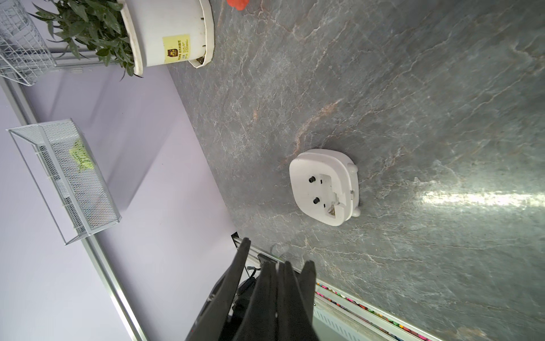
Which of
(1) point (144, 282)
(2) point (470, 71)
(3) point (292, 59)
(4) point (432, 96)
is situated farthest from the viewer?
(1) point (144, 282)

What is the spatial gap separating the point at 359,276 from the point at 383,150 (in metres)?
0.209

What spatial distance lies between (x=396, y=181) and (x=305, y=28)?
0.196 metres

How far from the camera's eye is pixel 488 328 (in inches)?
7.63

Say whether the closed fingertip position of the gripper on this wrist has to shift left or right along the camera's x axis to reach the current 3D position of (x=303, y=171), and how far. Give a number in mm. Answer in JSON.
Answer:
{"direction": "right", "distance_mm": 40}

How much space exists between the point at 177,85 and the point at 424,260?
75.3 centimetres

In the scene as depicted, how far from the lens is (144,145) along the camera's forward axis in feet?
2.123

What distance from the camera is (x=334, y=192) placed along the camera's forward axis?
23.3cm

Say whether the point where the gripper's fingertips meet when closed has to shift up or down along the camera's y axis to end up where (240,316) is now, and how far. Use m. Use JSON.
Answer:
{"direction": "down", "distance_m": 0.048}

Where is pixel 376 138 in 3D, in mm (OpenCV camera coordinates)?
(113, -28, 212)

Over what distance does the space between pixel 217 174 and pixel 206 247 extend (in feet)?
0.886

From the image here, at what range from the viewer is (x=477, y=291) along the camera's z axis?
0.621 feet

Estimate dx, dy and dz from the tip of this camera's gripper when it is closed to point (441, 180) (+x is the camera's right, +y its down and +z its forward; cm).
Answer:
(15.7, -3.8, 8.4)

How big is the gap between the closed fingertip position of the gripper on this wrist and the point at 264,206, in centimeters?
38.2

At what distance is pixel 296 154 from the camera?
319mm

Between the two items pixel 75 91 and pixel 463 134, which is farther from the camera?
pixel 75 91

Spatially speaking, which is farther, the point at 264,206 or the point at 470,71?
the point at 264,206

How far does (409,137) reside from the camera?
0.186m

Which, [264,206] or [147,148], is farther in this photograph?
[147,148]

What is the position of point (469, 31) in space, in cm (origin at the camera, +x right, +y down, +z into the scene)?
(14.0, -8.9, 13.6)

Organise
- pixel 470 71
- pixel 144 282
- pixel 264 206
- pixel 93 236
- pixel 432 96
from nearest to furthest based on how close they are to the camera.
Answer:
pixel 470 71 < pixel 432 96 < pixel 264 206 < pixel 93 236 < pixel 144 282

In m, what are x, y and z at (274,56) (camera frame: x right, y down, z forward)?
(0.001, -0.149, 0.280)

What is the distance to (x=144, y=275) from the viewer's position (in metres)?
0.607

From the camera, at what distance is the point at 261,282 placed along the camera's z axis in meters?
0.078

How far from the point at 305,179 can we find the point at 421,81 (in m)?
0.155

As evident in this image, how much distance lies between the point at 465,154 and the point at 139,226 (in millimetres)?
772

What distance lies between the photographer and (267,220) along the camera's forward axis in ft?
1.600
